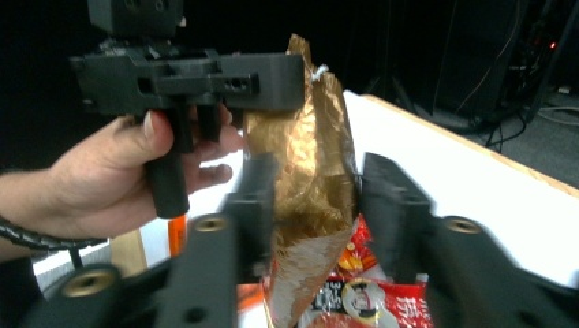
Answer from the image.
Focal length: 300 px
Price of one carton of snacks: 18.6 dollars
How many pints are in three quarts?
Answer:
There are six pints in three quarts.
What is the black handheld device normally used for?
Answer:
Gripping and picking up objects
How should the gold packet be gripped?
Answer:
Grip it gently but firmly near the top so the thin wrapper doesn't tear.
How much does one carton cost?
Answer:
One carton of snacks costs 18.6 dollars.
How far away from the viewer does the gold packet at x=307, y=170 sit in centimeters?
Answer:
Around 12 cm.
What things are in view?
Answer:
A hand holding a black gripper device, a shiny gold packet, red printed packaging, a white tabletop, black gripper jaws and some cables.
